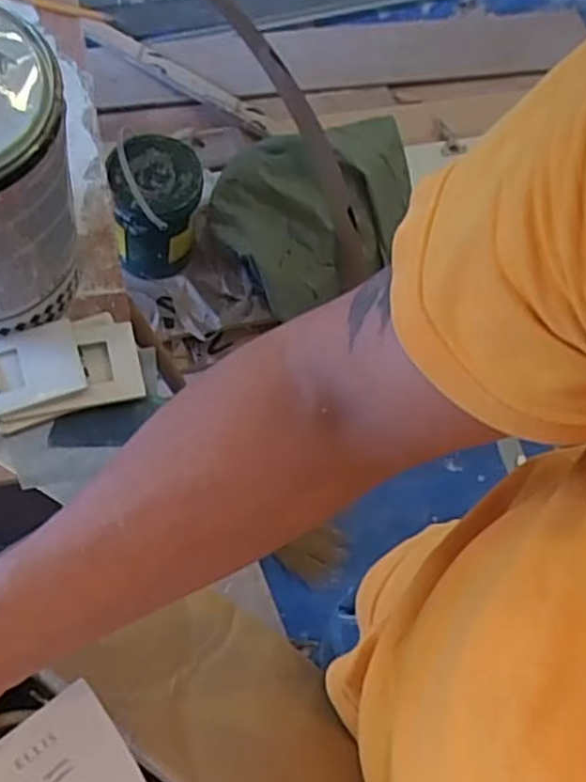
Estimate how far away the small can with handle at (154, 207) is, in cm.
133.4
